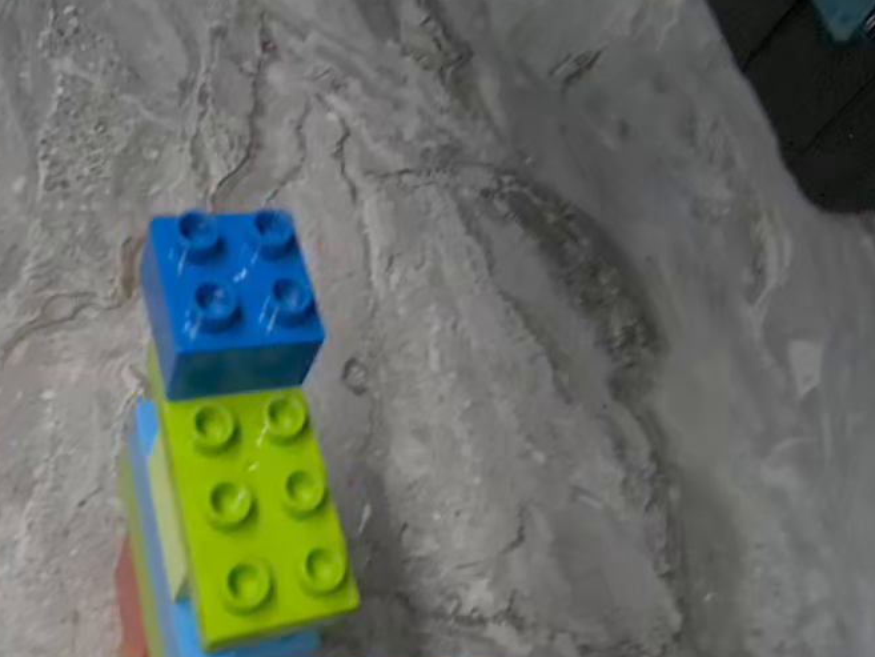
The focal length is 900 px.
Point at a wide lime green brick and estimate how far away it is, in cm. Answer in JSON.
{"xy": [275, 584], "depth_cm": 18.1}
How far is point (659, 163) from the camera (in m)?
0.473
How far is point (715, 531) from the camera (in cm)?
36.8
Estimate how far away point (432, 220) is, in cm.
39.2
